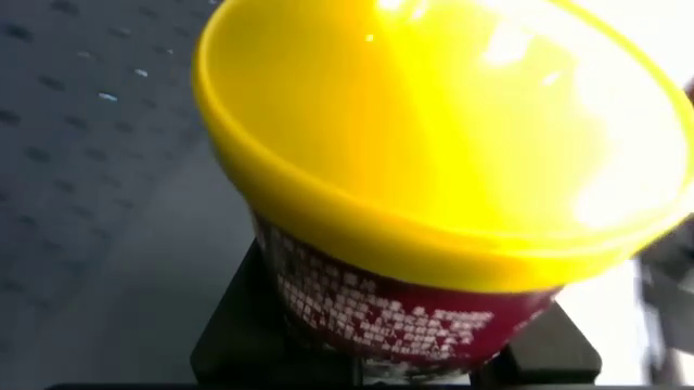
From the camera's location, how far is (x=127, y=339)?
0.685 ft

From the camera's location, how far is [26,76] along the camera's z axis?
16.9 centimetres

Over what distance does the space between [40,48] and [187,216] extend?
0.426 feet

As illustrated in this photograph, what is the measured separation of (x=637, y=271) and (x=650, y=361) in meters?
0.117

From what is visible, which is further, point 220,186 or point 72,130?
point 220,186

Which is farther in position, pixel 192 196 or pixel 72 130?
pixel 192 196

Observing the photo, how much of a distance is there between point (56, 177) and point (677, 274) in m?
0.622

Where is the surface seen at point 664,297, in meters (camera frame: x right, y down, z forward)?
(0.380, 0.115, 0.426)

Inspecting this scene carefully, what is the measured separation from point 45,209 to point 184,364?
117mm

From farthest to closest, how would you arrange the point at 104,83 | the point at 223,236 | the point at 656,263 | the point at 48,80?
the point at 656,263, the point at 223,236, the point at 104,83, the point at 48,80

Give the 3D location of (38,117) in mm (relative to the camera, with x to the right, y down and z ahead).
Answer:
(-157, -43, 179)

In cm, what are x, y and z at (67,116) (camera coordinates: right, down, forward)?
(-15.5, -4.8, 19.5)

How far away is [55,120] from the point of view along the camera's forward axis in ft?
0.619

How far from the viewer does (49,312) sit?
0.211 m

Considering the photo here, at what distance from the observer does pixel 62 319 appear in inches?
8.32

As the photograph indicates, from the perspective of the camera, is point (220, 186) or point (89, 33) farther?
point (220, 186)

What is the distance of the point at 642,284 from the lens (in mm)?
447

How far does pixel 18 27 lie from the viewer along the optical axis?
0.527 feet

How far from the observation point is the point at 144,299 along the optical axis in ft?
0.732

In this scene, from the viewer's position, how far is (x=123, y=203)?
251 mm

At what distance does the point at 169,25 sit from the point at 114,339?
21.5 cm

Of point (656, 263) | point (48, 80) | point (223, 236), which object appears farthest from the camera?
point (656, 263)

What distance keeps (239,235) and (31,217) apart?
4.55 inches
